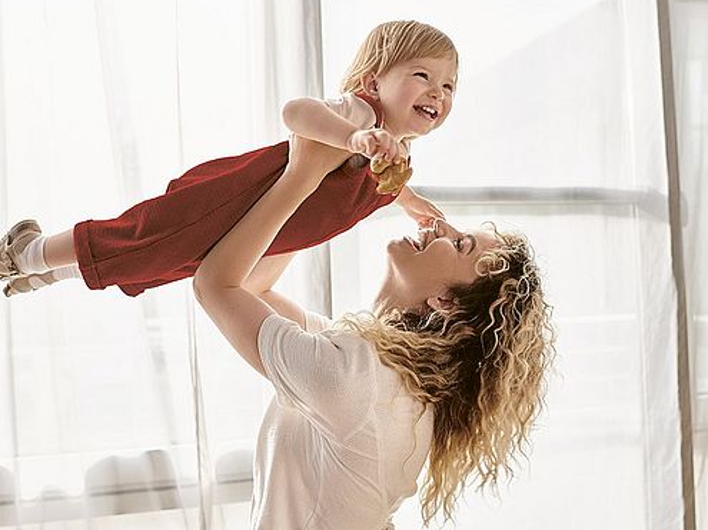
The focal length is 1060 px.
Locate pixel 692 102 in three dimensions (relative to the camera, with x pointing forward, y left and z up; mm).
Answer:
(2245, -719, 346)

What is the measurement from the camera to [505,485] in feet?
7.52

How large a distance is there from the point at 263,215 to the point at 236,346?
0.19 meters

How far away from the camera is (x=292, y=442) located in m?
1.53

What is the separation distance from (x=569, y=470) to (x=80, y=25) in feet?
4.50

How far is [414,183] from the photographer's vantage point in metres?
2.24

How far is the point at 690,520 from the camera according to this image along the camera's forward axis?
227 centimetres

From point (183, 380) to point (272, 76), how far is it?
61 centimetres

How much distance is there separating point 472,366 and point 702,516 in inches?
38.6

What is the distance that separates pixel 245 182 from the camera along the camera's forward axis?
1.43m

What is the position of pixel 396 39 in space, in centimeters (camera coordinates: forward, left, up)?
(145, -6, 31)

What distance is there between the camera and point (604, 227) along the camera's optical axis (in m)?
2.32

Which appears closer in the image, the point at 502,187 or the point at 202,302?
the point at 202,302

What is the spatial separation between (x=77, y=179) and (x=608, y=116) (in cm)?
113

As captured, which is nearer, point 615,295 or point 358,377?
point 358,377

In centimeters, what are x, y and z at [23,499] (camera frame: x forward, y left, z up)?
(190, 59, -42)

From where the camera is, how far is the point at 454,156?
7.47 feet

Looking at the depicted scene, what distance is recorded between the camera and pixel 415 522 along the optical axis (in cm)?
224

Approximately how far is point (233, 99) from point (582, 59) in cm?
78

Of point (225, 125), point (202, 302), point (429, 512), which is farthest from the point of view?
point (225, 125)

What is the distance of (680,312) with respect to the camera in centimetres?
227

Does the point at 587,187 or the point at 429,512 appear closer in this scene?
the point at 429,512

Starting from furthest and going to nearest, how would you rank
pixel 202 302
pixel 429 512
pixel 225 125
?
pixel 225 125, pixel 429 512, pixel 202 302
